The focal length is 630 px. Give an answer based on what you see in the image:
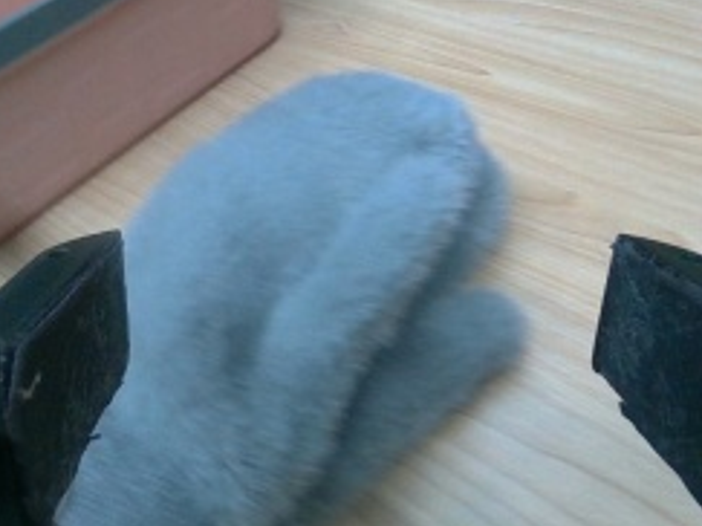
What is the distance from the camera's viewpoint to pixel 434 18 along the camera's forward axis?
0.36 meters

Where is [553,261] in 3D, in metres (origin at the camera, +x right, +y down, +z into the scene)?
(0.074, -0.001, 0.239)

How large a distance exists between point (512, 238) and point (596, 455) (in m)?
0.09

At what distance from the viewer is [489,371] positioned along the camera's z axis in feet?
0.68

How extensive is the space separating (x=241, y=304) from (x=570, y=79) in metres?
0.20

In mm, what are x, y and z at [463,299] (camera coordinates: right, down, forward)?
(37, 12, 216)

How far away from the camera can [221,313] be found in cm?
19.8

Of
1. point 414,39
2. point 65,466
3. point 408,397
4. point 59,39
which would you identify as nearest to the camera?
point 65,466

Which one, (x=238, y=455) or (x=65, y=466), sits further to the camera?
(x=238, y=455)

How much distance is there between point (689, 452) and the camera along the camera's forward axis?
3.33 inches

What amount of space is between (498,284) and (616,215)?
58 millimetres

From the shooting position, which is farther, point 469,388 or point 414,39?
point 414,39

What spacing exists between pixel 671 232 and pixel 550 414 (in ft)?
0.30

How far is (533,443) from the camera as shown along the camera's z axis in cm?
19.6

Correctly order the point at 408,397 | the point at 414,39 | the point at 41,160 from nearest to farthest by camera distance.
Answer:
the point at 408,397 → the point at 41,160 → the point at 414,39

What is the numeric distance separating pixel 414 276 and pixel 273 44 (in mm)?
218

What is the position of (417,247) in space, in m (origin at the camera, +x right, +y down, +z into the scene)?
(0.021, -0.005, 0.204)

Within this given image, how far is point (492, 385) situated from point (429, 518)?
48 mm

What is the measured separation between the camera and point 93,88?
0.28m

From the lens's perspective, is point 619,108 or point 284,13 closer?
point 619,108

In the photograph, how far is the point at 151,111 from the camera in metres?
0.31

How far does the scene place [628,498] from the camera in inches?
7.20

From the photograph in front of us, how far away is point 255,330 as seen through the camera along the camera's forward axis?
0.641 ft
